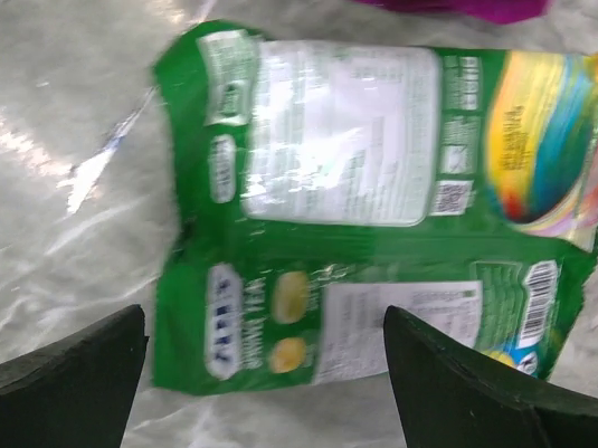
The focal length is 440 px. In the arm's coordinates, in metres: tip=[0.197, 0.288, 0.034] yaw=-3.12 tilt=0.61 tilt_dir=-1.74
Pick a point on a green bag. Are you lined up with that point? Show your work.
Green bag: pixel (356, 181)
Going straight down, the gripper lands at: (263, 318)
Error right in the picture ~ 0.029 m
Error up in the picture ~ 0.045 m
Picture right, in the arm's axes = (cos(yaw), sin(yaw)) = (cos(-3.12), sin(-3.12)) = (-1.000, -0.022)
Picture up, in the arm's axes = (-sin(yaw), cos(yaw)) = (0.022, -1.000)
Move = error right * picture right + error up * picture up = 0.029 * (-1.000, -0.022) + 0.045 * (0.022, -1.000) = (-0.028, -0.046) m
Target = tip + move = (0.197, 0.288) + (-0.028, -0.046) = (0.169, 0.242) m
Length of the move = sqrt((-0.028)**2 + (-0.046)**2) = 0.054 m
Lined up (within 0.02 m)? 0.054 >= 0.02, so no
